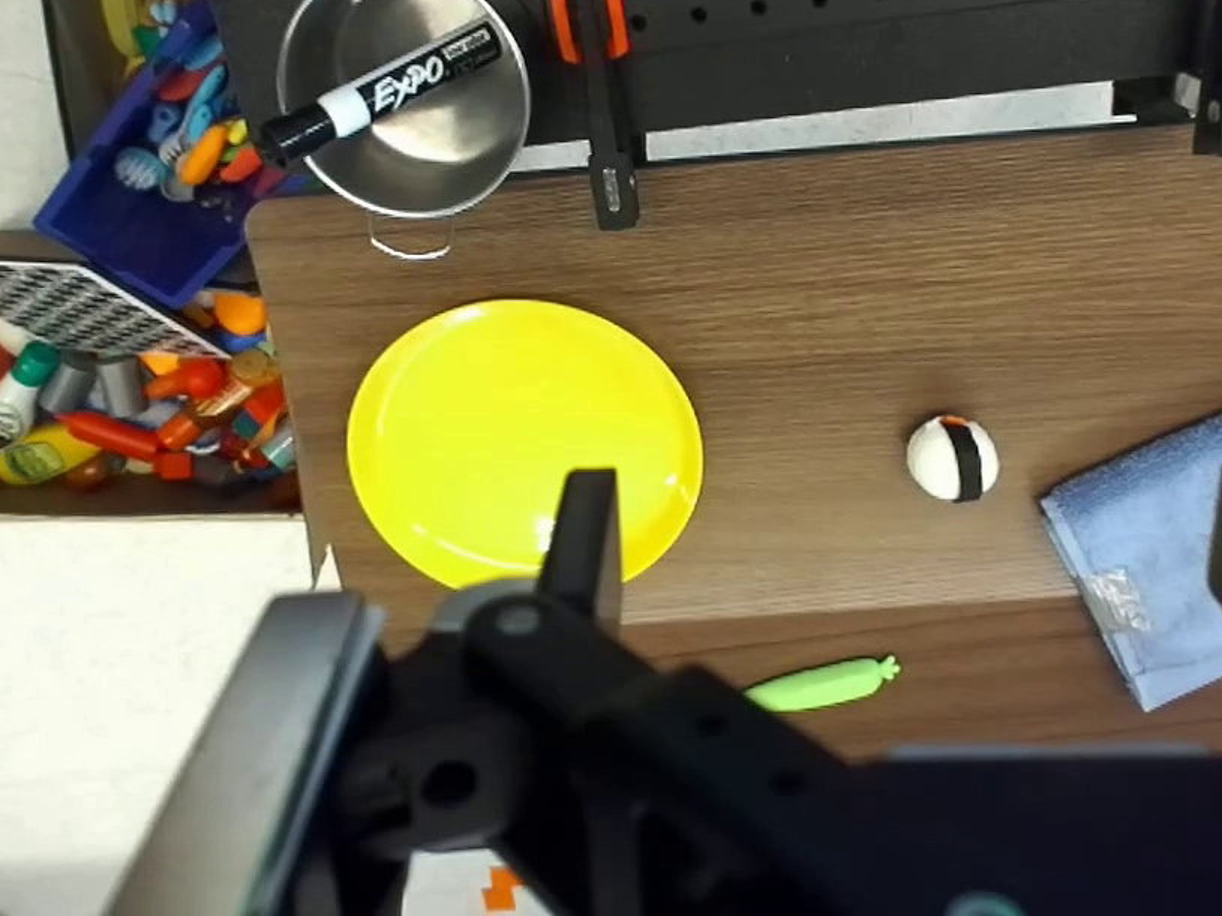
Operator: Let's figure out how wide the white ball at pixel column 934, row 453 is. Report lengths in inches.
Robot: 1.8
